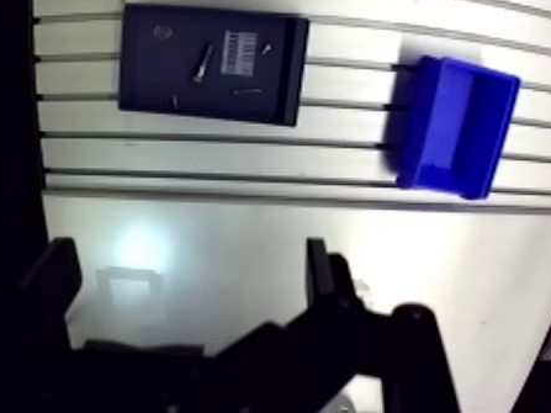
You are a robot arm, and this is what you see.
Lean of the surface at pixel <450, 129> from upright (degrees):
89
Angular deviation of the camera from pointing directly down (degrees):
22
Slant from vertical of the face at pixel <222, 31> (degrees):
88
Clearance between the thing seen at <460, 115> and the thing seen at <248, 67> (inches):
5
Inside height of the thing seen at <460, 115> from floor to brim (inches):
3
